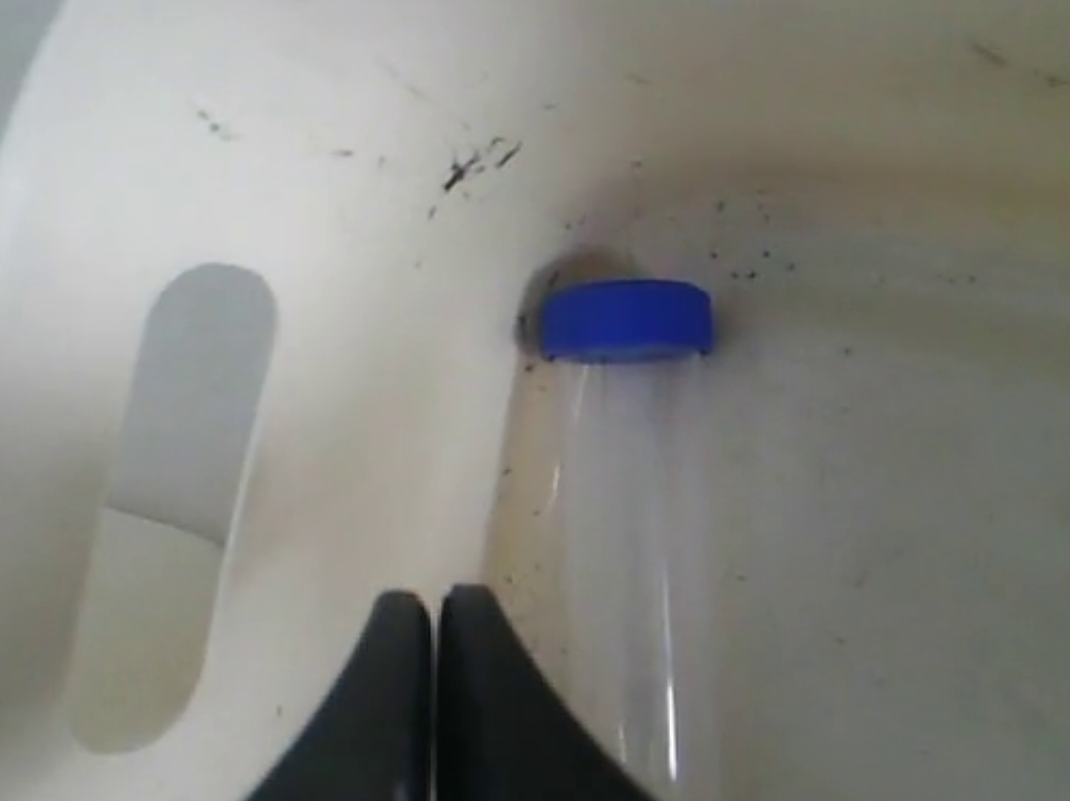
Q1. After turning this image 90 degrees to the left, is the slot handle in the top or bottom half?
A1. bottom

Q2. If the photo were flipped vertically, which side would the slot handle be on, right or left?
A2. left

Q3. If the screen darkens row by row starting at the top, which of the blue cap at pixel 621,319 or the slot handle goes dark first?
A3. the blue cap

